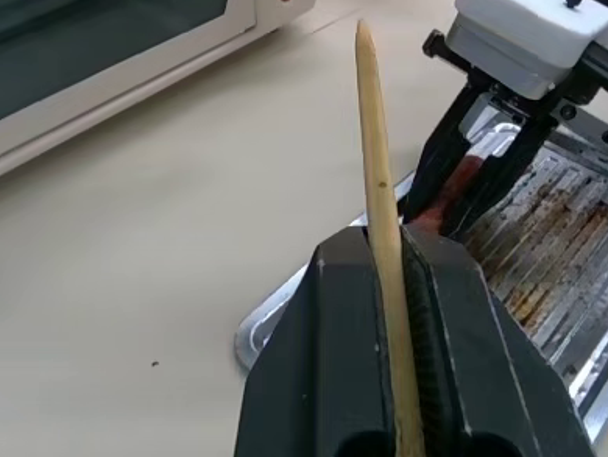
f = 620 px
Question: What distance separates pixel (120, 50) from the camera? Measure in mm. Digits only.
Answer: 315

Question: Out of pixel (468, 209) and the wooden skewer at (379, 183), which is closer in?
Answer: wooden skewer at (379, 183)

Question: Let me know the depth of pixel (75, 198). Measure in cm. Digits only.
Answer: 32.7

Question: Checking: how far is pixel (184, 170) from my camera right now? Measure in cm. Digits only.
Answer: 33.7

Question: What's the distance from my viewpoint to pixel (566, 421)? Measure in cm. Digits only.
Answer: 6.1

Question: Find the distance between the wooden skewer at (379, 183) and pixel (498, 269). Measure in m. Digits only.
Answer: 0.193

